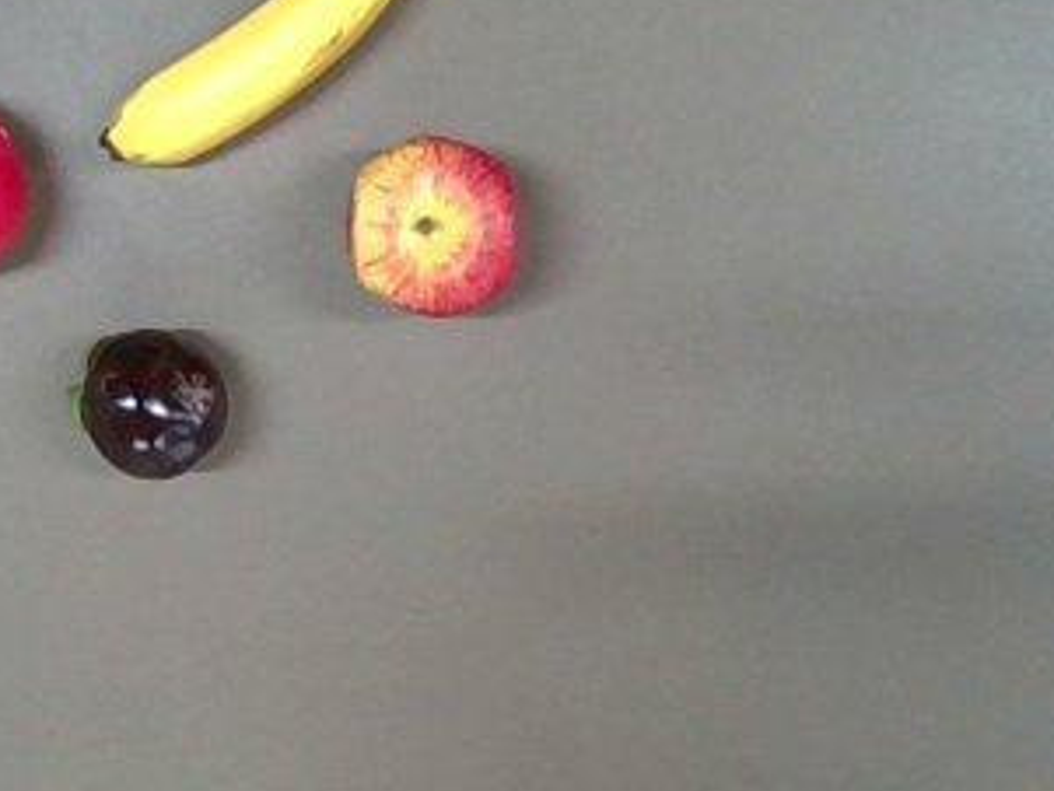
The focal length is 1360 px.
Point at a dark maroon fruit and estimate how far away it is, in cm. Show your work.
Position in the image: (152, 400)
Edges: (95, 345), (204, 454)
Span in pixels = sqrt((204 - 95)**2 + (454 - 345)**2) = 154 px
Physical span ~ 6.2 cm
Distance from the camera = focal length * physical span / span in pixels = 1360 * 6.2 / 154 = 54.8 cm
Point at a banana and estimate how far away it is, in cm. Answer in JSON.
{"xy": [236, 82], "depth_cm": 53.2}
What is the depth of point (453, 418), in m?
0.583
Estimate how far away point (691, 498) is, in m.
0.581
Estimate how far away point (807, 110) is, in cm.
55.4
